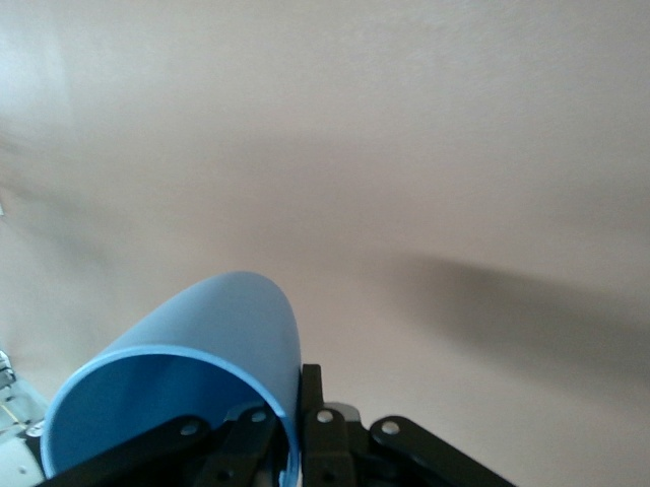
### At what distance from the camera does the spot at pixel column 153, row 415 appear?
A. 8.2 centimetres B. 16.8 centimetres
B.

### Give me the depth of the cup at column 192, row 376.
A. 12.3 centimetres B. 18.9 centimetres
B.

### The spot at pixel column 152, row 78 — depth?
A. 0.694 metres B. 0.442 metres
B.

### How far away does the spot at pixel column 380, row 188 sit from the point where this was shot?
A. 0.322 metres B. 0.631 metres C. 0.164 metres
A.

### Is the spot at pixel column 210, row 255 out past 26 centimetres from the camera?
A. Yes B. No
A.

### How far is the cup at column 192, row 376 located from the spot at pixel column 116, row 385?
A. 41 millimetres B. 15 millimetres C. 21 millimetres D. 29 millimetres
A.

